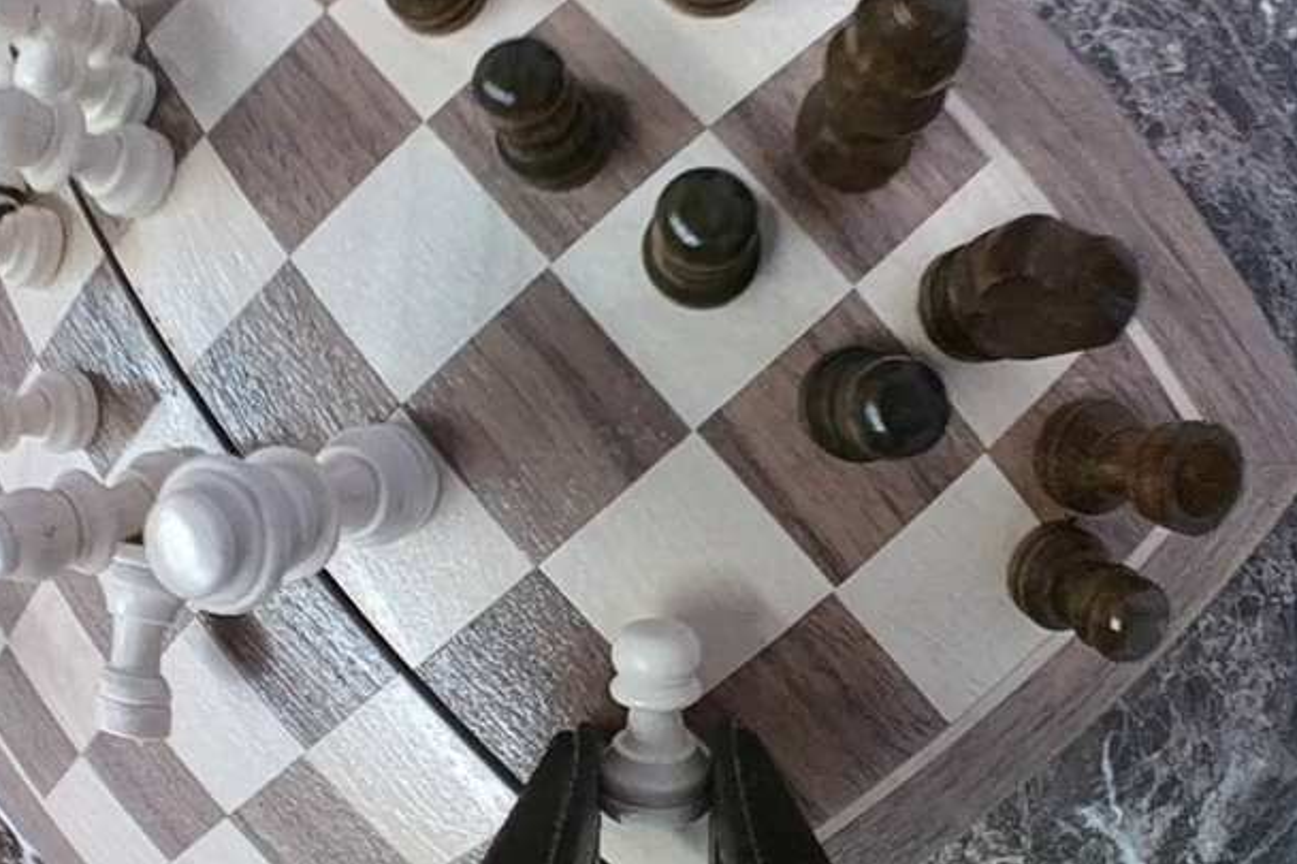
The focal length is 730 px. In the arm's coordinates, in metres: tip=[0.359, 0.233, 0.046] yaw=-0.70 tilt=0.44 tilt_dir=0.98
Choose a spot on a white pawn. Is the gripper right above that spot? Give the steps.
White pawn: pixel (655, 766)
Where the gripper would land: (654, 760)
Offset right in the image ≈ 0.000 m
Offset up in the image ≈ 0.003 m
Image right, in the arm's axes = (cos(yaw), sin(yaw)) = (cos(-0.70), sin(-0.70)) = (0.765, -0.644)
Image up, in the arm's axes = (-sin(yaw), cos(yaw)) = (0.644, 0.765)
Move = offset right · image right + offset up · image up = 0.000 · (0.765, -0.644) + 0.003 · (0.644, 0.765) = (0.002, 0.002) m
Goal = tip + move = (0.359, 0.233) + (0.002, 0.002) = (0.361, 0.235) m
Length of the move = √(0.002² + 0.002²) = 0.003 m
Lined up (within 0.02 m)? 0.003 < 0.02, so yes
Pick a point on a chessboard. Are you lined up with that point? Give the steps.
Chessboard: pixel (342, 265)
Where the gripper would land: (654, 760)
Offset right in the image ≈ -0.047 m
Offset up in the image ≈ 0.071 m
Image right, in the arm's axes = (cos(yaw), sin(yaw)) = (cos(-0.70), sin(-0.70)) = (0.765, -0.644)
Image up, in the arm's axes = (-sin(yaw), cos(yaw)) = (0.644, 0.765)
Move = offset right · image right + offset up · image up = -0.047 · (0.765, -0.644) + 0.071 · (0.644, 0.765) = (0.010, 0.085) m
Goal = tip + move = (0.359, 0.233) + (0.010, 0.085) = (0.369, 0.318) m
Length of the move = √(0.010² + 0.085²) = 0.086 m
Lined up (within 0.02 m)? 0.086 ≥ 0.02, so no
